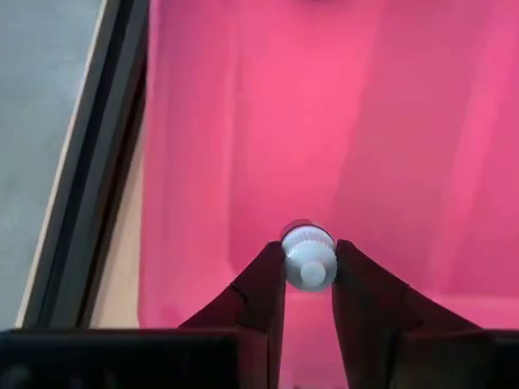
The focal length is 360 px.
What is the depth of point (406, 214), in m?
0.160
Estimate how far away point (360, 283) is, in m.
0.075
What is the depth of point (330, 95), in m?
0.167
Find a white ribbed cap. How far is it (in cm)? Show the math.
Location: (306, 258)
Edge pixels: (306, 226), (314, 291)
Size in pixels = sqrt((314 - 306)^2 + (291 - 226)^2) = 65 px
Physical size ≈ 1.8 cm
Distance from the camera = focal length * physical size / size in pixels = 360 * 1.8 / 65 = 10.0 cm
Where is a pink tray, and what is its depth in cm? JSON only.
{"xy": [472, 159], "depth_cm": 15.9}
